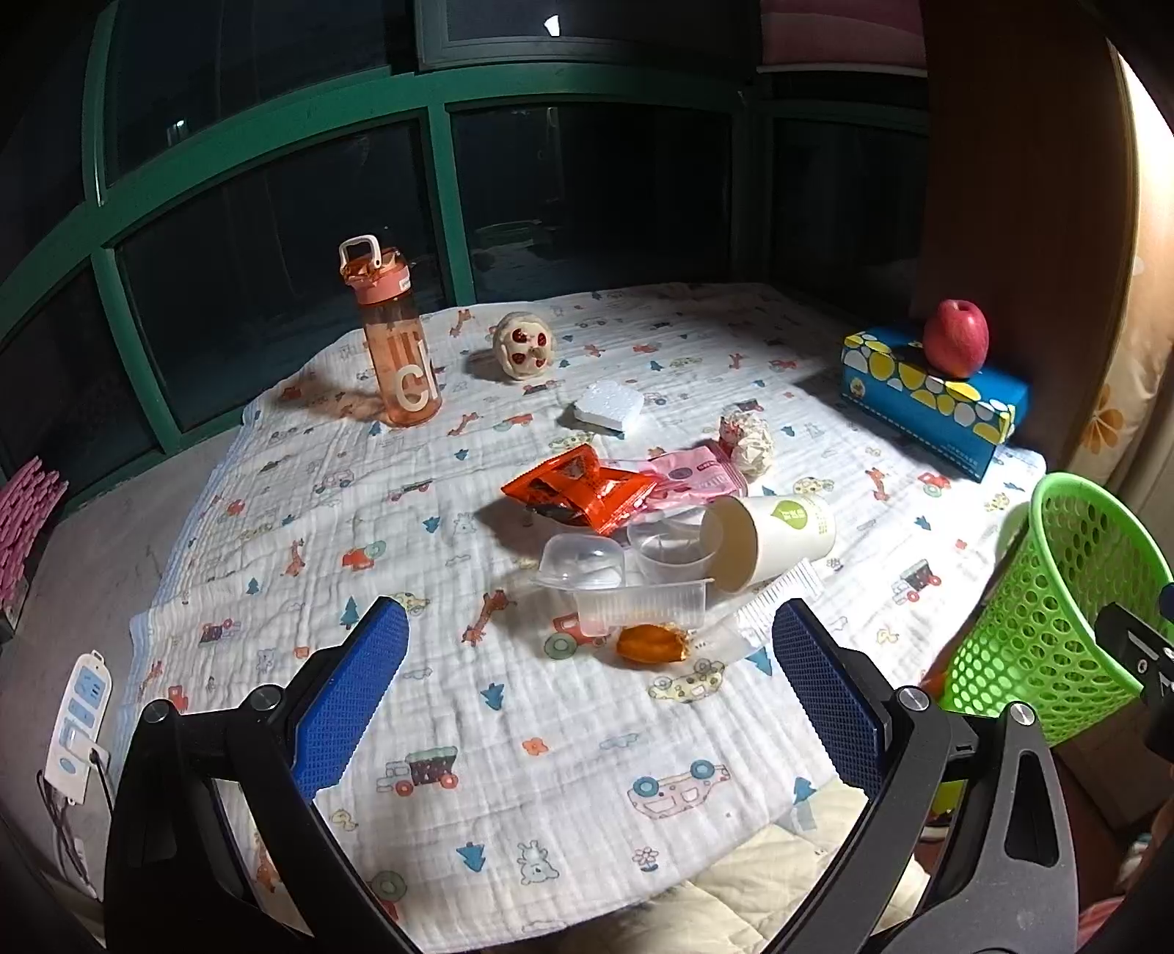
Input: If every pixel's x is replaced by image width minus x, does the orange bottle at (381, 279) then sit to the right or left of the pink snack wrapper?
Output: Right
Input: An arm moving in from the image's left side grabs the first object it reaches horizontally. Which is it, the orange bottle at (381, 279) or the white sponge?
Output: The orange bottle
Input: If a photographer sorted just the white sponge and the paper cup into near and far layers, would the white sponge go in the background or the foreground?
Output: The background
